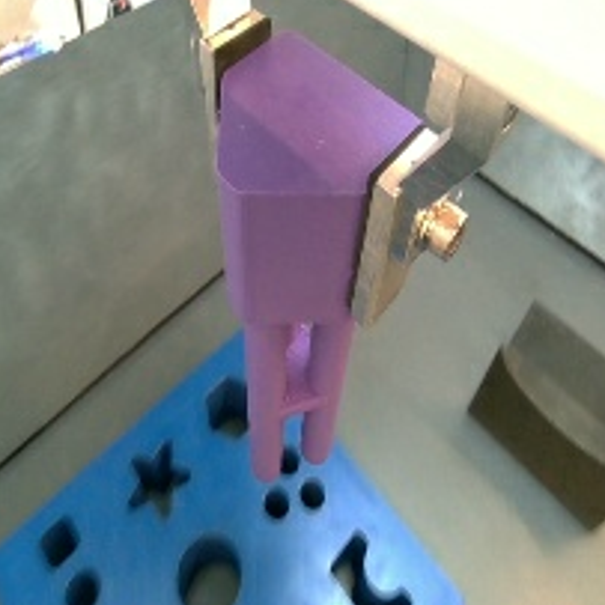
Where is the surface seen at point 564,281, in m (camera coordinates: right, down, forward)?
(0.288, -0.017, 0.532)

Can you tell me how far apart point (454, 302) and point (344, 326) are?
35.4 centimetres

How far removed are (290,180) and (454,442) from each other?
0.34 meters

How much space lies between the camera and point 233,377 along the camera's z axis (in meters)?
0.38

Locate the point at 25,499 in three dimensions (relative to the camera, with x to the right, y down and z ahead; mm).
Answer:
(-228, 122, 364)

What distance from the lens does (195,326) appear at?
18.29 inches

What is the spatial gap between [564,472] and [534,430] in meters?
0.03

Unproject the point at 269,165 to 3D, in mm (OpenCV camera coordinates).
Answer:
(-9, -29, 132)

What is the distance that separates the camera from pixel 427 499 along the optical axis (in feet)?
1.29

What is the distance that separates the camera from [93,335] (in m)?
0.42

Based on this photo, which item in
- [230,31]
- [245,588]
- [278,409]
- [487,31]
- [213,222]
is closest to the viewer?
[487,31]

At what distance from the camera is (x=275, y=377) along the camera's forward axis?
190mm

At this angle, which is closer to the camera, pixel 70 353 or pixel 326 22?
pixel 70 353

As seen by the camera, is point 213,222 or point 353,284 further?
point 213,222

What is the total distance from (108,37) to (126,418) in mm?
265

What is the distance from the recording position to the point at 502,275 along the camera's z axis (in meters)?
0.53

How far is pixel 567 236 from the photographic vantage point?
0.56 meters

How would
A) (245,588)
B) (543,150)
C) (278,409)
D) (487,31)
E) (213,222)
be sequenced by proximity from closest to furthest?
1. (487,31)
2. (278,409)
3. (245,588)
4. (213,222)
5. (543,150)

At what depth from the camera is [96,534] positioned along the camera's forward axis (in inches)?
12.10

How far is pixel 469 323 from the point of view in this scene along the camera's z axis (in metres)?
0.49

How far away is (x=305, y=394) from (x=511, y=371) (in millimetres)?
242

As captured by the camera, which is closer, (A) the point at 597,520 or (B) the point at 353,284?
(B) the point at 353,284

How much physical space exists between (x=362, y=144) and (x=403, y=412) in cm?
32.5
